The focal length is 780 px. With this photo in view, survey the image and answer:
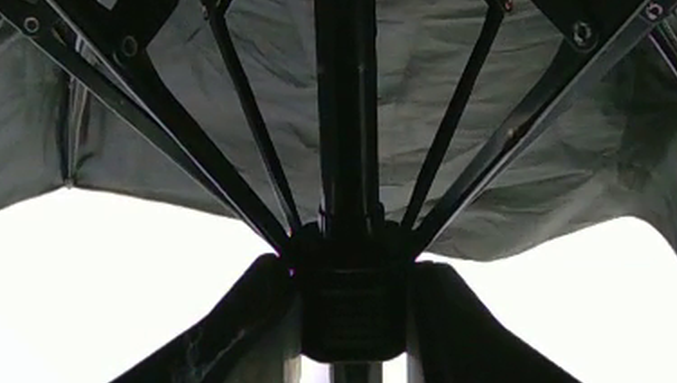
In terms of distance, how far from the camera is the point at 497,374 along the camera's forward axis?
0.089 metres

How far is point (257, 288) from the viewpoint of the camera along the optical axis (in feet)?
0.408

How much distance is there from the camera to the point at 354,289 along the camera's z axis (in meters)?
0.128

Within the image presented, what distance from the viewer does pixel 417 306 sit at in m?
0.117
